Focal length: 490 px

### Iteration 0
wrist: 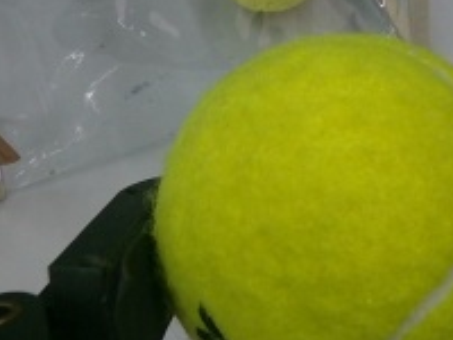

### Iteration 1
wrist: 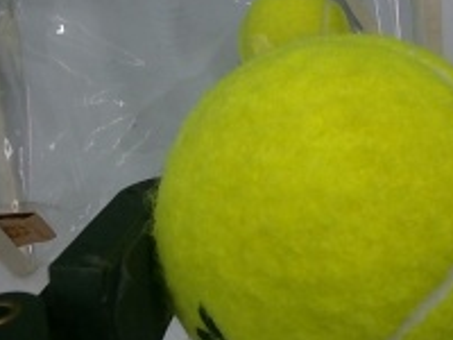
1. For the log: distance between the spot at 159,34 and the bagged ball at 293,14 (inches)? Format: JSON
{"answer_in": 4.4}
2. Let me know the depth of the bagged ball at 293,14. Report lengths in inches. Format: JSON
{"answer_in": 10.3}
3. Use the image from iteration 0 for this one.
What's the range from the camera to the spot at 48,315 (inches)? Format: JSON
{"answer_in": 2.8}
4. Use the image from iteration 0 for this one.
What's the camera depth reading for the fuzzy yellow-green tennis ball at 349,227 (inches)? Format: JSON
{"answer_in": 2.4}
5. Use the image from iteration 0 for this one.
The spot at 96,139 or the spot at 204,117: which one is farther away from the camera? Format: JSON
{"answer": "spot at 96,139"}
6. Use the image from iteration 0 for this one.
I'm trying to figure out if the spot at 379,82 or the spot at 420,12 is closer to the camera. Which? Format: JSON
{"answer": "spot at 379,82"}
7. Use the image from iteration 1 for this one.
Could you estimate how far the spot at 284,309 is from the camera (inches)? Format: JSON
{"answer_in": 2.5}
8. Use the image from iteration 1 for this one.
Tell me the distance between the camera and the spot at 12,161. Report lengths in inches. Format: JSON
{"answer_in": 12.0}
